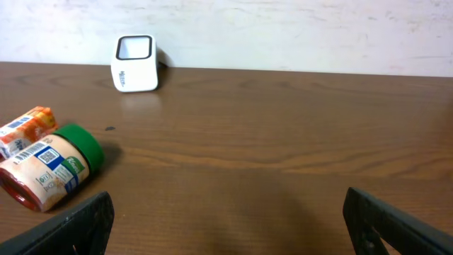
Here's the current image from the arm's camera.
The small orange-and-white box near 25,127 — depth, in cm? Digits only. 30.2
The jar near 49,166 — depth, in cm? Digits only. 23.2
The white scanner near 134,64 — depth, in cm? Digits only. 44.1
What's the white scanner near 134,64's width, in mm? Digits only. 89
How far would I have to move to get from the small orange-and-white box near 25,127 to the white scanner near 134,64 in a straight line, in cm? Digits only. 20.7
